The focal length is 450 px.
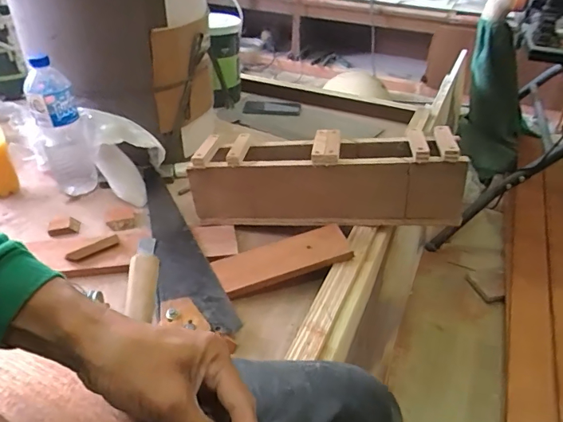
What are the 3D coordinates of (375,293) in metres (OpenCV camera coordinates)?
(0.161, 0.140, 0.766)

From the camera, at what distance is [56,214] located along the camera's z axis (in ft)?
2.729

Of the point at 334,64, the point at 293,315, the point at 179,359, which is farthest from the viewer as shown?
the point at 334,64

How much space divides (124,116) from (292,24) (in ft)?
5.592

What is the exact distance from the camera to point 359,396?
410mm

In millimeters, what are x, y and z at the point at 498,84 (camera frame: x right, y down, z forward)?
(663, -387, 1381)

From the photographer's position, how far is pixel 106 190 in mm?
902

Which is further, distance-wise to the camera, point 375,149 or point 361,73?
point 361,73

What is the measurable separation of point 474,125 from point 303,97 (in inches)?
23.67

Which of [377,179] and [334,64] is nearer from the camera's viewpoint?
[377,179]

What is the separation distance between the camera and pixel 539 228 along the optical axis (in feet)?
3.989

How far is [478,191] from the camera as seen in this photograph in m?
1.437

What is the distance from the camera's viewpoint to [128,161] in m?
0.875

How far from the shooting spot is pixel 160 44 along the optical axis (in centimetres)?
81.4

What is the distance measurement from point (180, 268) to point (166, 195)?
20.6 centimetres

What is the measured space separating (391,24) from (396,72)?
29.7cm

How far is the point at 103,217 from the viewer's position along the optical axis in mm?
817

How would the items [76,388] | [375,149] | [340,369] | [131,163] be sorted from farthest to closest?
[131,163] > [375,149] > [340,369] > [76,388]

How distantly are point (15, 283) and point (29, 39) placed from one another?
69.7cm

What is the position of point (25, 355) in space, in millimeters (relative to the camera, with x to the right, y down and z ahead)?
(-238, 134, 418)

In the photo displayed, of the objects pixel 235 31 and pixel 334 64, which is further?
pixel 334 64

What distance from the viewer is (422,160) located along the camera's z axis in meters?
0.680

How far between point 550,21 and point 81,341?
135.3 cm
